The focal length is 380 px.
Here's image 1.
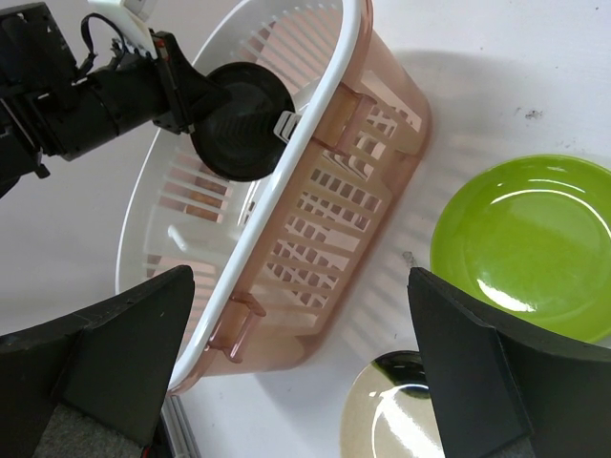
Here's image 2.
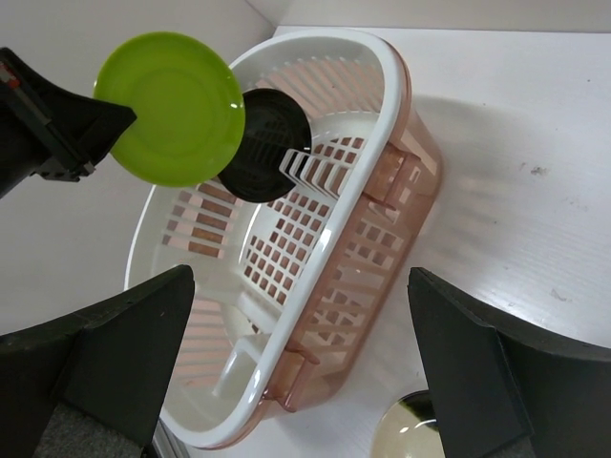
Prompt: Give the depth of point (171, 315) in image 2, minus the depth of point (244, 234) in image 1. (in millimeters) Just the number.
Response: -149

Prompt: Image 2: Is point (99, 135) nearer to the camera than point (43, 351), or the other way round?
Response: point (43, 351)

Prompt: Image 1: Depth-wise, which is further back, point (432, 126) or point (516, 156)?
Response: point (432, 126)

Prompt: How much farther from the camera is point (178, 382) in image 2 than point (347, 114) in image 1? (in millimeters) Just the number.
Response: 137

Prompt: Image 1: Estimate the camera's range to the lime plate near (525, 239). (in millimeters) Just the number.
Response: 289

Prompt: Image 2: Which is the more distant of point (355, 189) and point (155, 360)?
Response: point (355, 189)

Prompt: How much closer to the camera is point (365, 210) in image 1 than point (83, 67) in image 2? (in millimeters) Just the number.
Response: 240

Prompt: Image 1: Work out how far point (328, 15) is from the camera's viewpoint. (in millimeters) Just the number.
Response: 368

